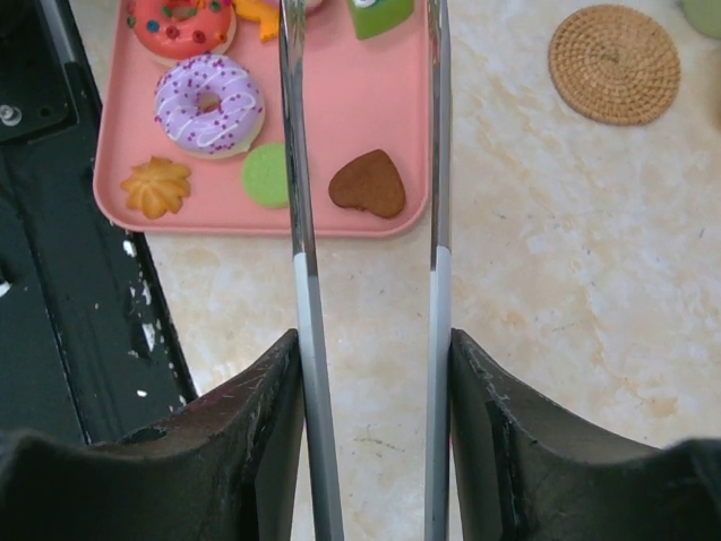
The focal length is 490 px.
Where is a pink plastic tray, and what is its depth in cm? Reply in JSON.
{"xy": [363, 76], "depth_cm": 35.1}
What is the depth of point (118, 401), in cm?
30.4
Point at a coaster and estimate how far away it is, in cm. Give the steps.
Pixel: (614, 60)
Opposite edges: (549, 65), (679, 65)
Size in the image = 679 - 549 = 130 px
True size ≈ 9.9 cm
Distance = focal length * true size / size in the image = 490 * 9.9 / 130 = 37.3 cm
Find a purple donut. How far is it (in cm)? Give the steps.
Pixel: (211, 108)
Opposite edges: (155, 106), (264, 106)
Size in the image = 264 - 155 = 109 px
True size ≈ 6.7 cm
Distance = focal length * true size / size in the image = 490 * 6.7 / 109 = 30.1 cm
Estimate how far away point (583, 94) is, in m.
0.355
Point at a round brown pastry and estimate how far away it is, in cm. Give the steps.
Pixel: (157, 185)
Opposite edges: (143, 213), (170, 159)
Size in the image = sqrt((170 - 143)^2 + (213 - 159)^2) = 60 px
True size ≈ 4.0 cm
Distance = focal length * true size / size in the image = 490 * 4.0 / 60 = 32.7 cm
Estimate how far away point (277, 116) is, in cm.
34.3
